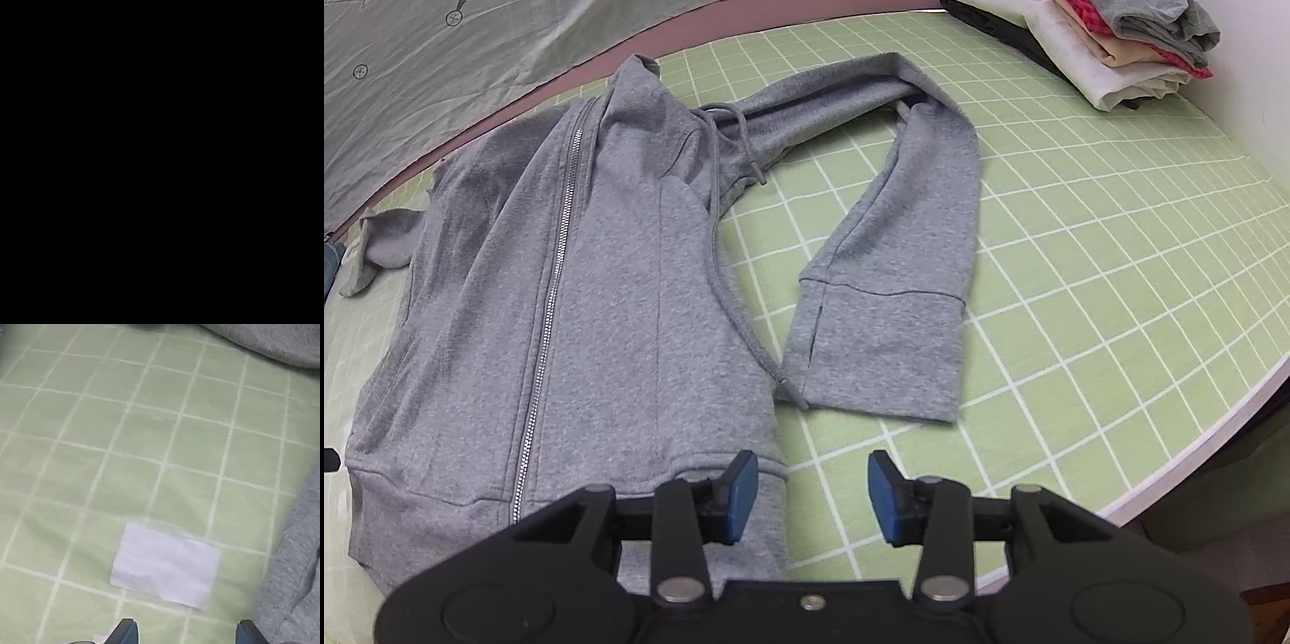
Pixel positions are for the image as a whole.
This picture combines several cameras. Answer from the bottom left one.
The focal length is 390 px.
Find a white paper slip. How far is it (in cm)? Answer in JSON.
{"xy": [165, 564], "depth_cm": 22.5}
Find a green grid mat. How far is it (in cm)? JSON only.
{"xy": [92, 449], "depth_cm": 25.6}
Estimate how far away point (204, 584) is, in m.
0.222
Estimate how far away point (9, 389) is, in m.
0.276
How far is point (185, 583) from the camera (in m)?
0.222
